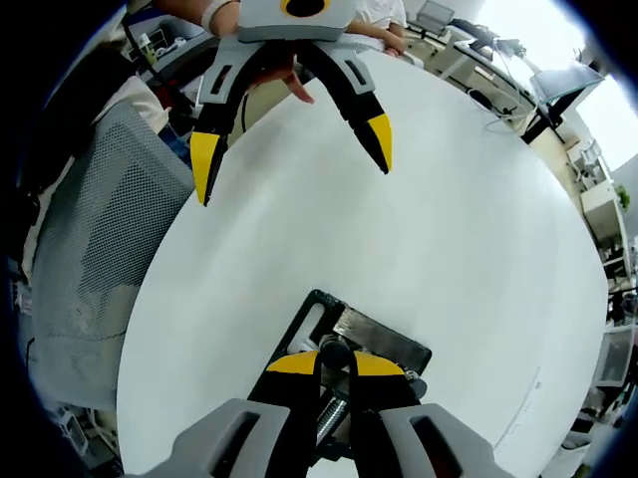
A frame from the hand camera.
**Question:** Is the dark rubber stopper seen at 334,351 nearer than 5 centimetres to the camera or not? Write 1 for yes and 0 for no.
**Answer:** 0

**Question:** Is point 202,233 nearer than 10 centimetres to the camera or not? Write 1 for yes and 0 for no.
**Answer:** 0

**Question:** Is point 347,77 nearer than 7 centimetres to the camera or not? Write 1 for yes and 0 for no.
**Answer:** 0

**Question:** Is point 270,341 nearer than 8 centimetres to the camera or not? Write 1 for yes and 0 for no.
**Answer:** 0

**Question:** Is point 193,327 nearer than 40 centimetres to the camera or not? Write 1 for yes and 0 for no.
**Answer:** 1

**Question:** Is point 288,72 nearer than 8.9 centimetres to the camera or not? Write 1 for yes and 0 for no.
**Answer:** 0

